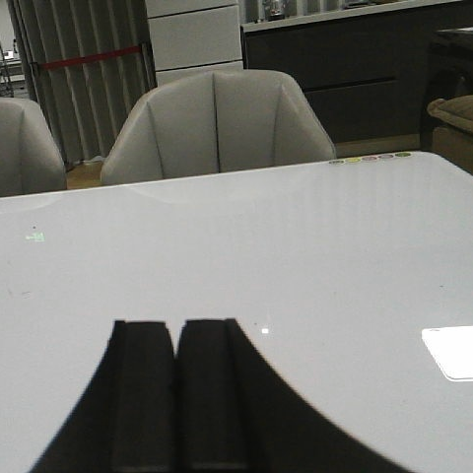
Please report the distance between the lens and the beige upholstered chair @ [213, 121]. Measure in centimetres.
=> 106.4 centimeters
